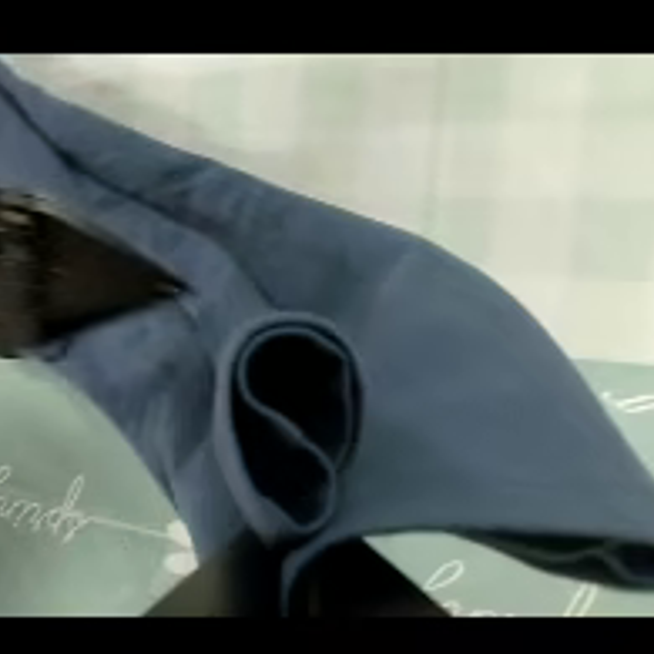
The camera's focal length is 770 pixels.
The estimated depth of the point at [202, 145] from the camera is 48.9 centimeters.
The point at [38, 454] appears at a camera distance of 51.4 centimeters.
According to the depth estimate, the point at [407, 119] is 44.0 centimeters from the camera.
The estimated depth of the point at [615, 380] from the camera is 38.5 centimeters.
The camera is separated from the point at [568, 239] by 40.1 centimeters.
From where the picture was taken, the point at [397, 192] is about 43.7 centimeters away.
